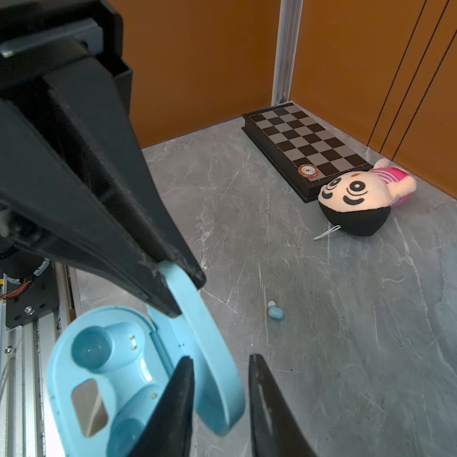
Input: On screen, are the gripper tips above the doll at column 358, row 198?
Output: No
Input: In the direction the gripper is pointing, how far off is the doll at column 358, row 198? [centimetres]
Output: 31.2 centimetres
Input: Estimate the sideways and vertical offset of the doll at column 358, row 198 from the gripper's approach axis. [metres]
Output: Right 0.221 metres, down 0.065 metres
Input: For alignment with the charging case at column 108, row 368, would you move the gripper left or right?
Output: Left
